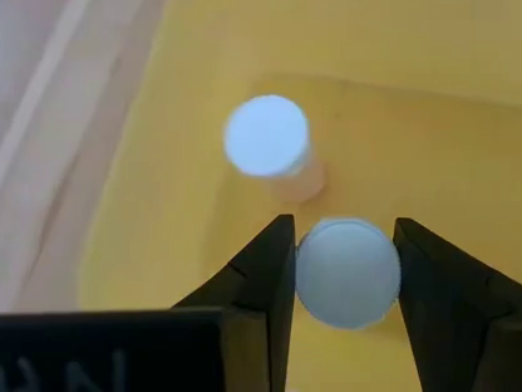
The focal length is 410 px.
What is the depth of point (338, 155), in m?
0.19
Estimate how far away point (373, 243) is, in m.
0.10
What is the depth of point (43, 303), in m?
0.19
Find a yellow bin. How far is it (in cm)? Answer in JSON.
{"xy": [503, 98], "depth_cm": 18.0}
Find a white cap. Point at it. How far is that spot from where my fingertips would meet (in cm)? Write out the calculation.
Where the fingertips would meet: pixel (351, 241), depth ≈ 11.0 cm
White cap: pixel (348, 258), depth ≈ 10.2 cm
Ahead = object depth - fingertip depth = 10.2 - 11.0 = -0.8 cm
Right of the fingertips ≈ -0.1 cm
Down from the fingertips ≈ 0.3 cm
Straight-line distance = √(ahead² + right² + down²) = √((-0.8)² + (-0.1)² + 0.3²) = 0.9 cm
